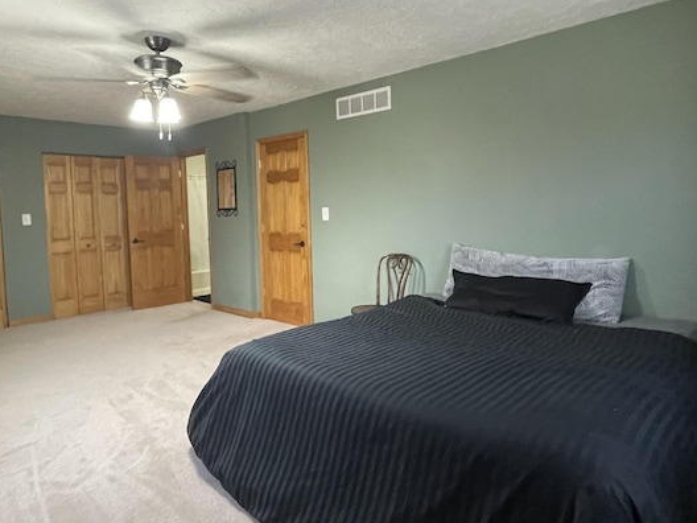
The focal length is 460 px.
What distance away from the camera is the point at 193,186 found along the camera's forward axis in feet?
23.3

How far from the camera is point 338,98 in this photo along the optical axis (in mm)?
4245

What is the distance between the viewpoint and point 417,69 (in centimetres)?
364

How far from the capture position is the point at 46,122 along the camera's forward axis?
17.2ft

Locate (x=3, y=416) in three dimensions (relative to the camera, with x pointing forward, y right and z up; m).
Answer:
(2.95, -2.18, -0.97)

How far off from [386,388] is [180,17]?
2273 mm

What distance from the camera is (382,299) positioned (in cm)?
418

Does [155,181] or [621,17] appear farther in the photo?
[155,181]

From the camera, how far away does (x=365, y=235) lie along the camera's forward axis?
13.9 feet

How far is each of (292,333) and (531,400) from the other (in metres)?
1.32

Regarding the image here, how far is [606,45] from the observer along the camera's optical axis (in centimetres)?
274

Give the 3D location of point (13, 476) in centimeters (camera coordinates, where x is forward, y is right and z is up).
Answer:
(231, -165, -105)

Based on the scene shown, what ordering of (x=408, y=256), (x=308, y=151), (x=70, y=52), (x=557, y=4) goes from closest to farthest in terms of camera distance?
(x=557, y=4)
(x=70, y=52)
(x=408, y=256)
(x=308, y=151)

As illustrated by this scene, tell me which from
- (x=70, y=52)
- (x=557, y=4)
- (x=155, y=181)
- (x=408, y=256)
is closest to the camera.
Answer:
(x=557, y=4)

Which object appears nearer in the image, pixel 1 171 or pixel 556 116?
pixel 556 116

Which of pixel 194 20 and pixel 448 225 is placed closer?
pixel 194 20

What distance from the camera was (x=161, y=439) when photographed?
2629mm

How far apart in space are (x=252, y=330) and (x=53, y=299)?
2.65m

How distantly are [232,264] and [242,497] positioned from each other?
12.4 feet

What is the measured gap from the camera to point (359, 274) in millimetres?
4330

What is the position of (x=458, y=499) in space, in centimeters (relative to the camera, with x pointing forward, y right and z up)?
(143, 34, -72)

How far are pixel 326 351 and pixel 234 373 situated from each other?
1.61ft

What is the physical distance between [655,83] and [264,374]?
270cm
